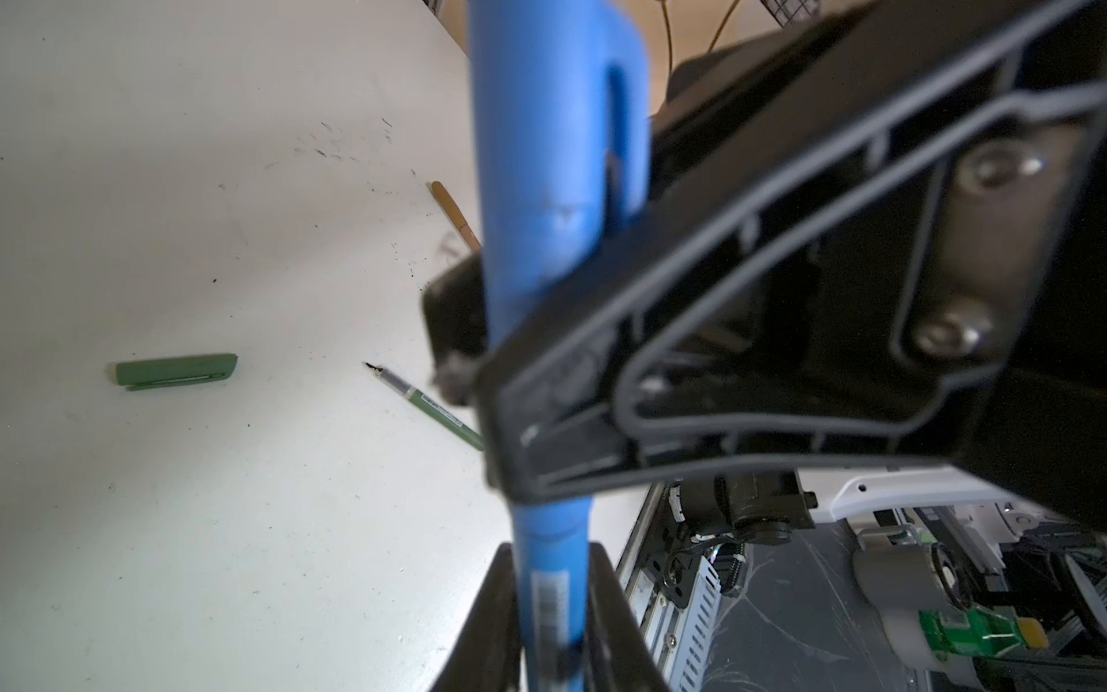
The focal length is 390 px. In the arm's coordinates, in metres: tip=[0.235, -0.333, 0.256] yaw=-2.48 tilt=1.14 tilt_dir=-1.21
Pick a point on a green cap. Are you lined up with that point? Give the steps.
Green cap: pixel (174, 371)
Where the gripper would land if it went straight down: (355, 605)
Error right in the picture ≈ -0.143 m
Error up in the picture ≈ 0.119 m
Picture right, in the arm's axes = (cos(yaw), sin(yaw)) = (cos(-2.48), sin(-2.48)) = (-0.789, -0.614)
Picture up, in the arm's axes = (-sin(yaw), cos(yaw)) = (0.614, -0.789)
Move = error right × picture right + error up × picture up = -0.143 × (-0.789, -0.614) + 0.119 × (0.614, -0.789) = (0.186, -0.006) m
Target = tip + move = (0.235, -0.333) + (0.186, -0.006) = (0.421, -0.339) m
Length of the move = √(0.186² + (-0.006)²) = 0.186 m
Lined up (within 0.02 m)? 0.186 ≥ 0.02, so no
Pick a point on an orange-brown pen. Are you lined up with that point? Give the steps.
Orange-brown pen: pixel (456, 214)
Where the gripper would land if it went straight down: (355, 605)
Error right in the picture ≈ 0.013 m
Error up in the picture ≈ 0.354 m
Picture right, in the arm's axes = (cos(yaw), sin(yaw)) = (cos(-2.48), sin(-2.48)) = (-0.789, -0.614)
Picture up, in the arm's axes = (-sin(yaw), cos(yaw)) = (0.614, -0.789)
Move = error right × picture right + error up × picture up = 0.013 × (-0.789, -0.614) + 0.354 × (0.614, -0.789) = (0.207, -0.287) m
Target = tip + move = (0.235, -0.333) + (0.207, -0.287) = (0.442, -0.620) m
Length of the move = √(0.207² + (-0.287)²) = 0.354 m
Lined up (within 0.02 m)? 0.354 ≥ 0.02, so no
